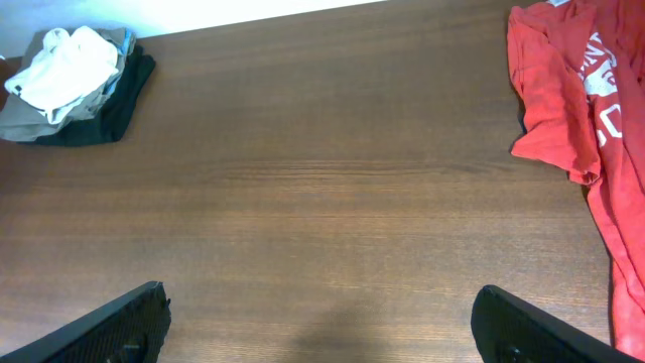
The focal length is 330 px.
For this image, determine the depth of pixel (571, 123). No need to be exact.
about 49 cm
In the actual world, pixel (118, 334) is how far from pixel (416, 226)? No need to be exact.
about 46 cm
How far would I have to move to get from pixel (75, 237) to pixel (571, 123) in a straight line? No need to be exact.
about 88 cm
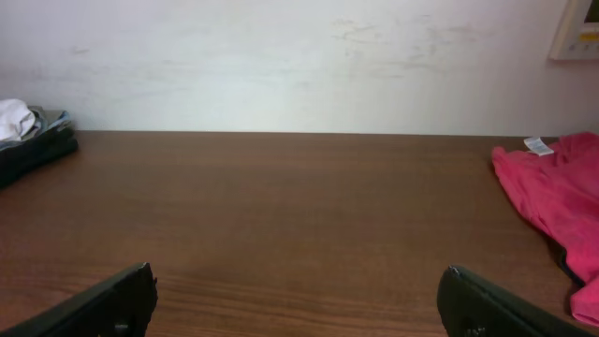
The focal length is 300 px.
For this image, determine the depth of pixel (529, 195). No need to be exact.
about 40 cm
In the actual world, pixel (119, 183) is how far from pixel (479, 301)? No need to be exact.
about 53 cm
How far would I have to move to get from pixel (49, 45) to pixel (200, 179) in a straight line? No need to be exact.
about 46 cm
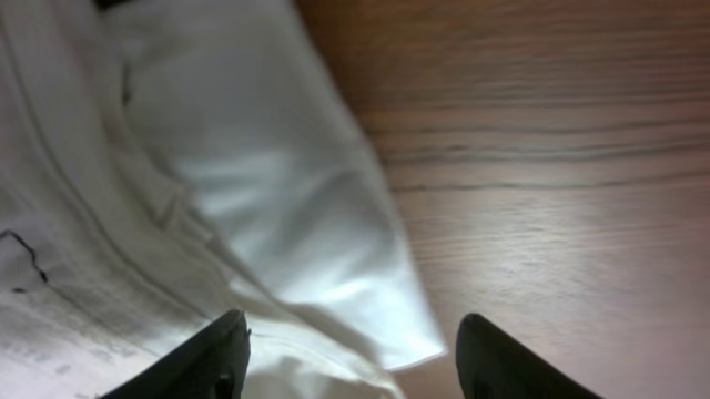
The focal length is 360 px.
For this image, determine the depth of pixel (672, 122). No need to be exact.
about 12 cm
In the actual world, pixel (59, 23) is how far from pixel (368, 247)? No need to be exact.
about 11 cm
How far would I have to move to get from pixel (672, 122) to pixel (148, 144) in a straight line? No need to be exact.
about 17 cm
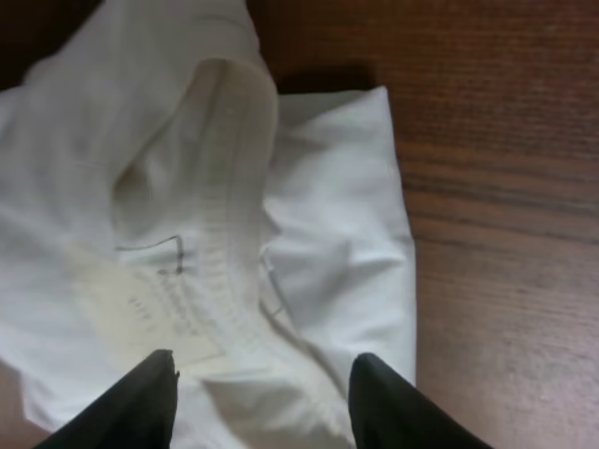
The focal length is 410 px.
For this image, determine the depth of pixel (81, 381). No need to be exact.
about 17 cm
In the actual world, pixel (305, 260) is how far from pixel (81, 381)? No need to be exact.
about 11 cm
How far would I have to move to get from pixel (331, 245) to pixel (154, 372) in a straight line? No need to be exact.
about 8 cm
